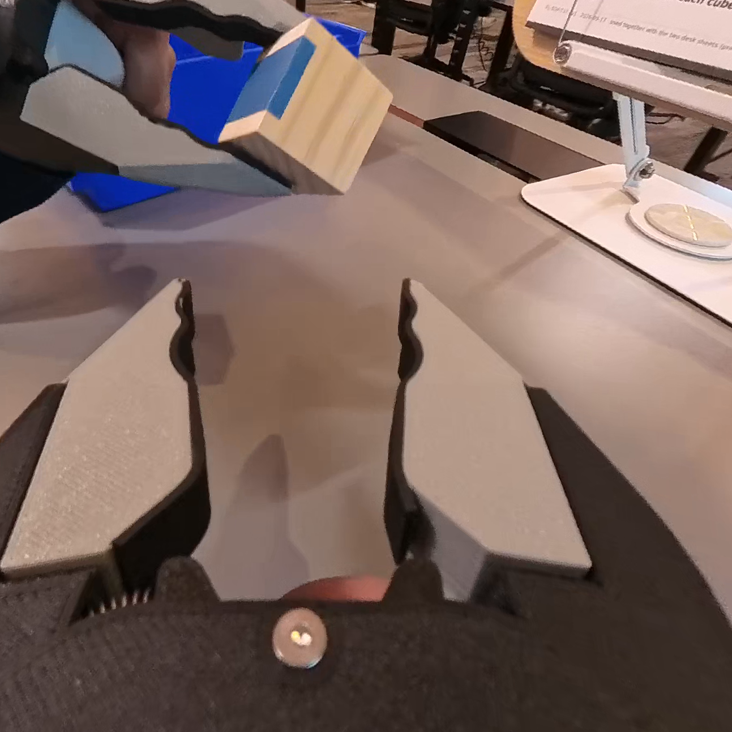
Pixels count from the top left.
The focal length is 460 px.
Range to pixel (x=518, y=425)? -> 8.9 centimeters
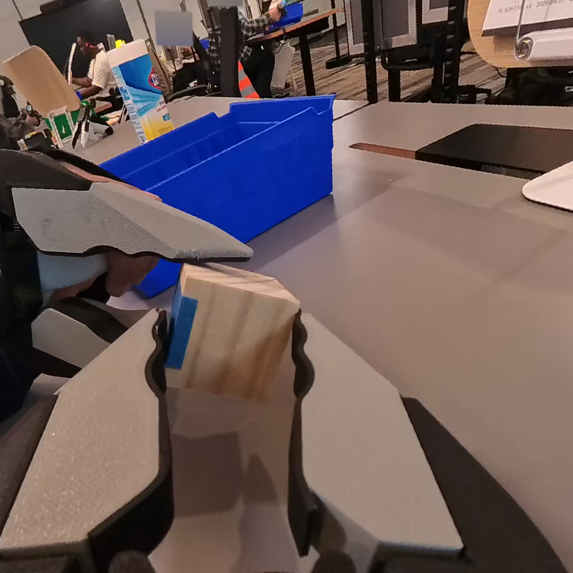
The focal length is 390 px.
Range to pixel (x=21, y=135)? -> 252.6 centimeters
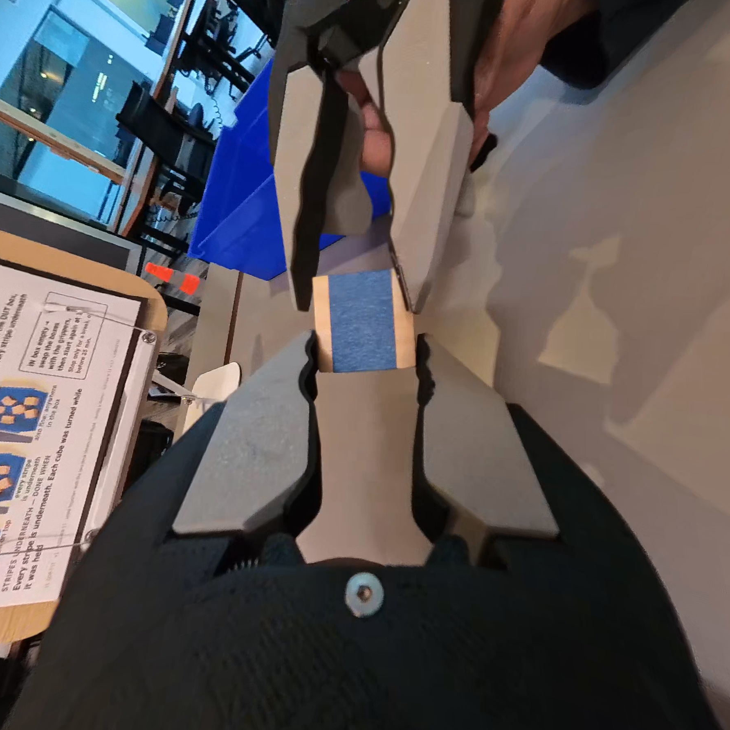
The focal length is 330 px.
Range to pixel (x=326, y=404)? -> 31.2 centimeters
